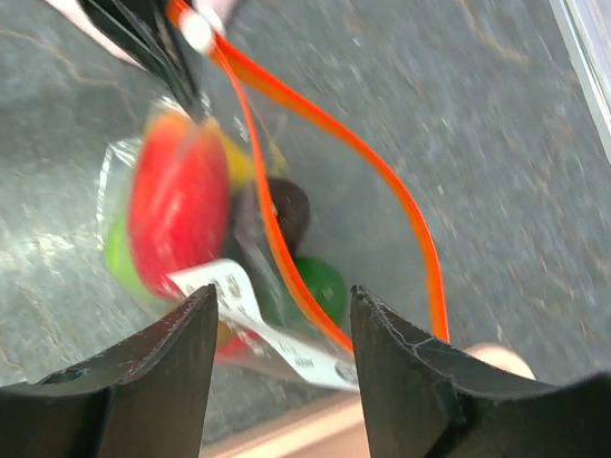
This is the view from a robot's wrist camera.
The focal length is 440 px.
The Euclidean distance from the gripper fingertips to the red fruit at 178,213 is 13 cm.
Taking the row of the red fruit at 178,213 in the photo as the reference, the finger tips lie below it.
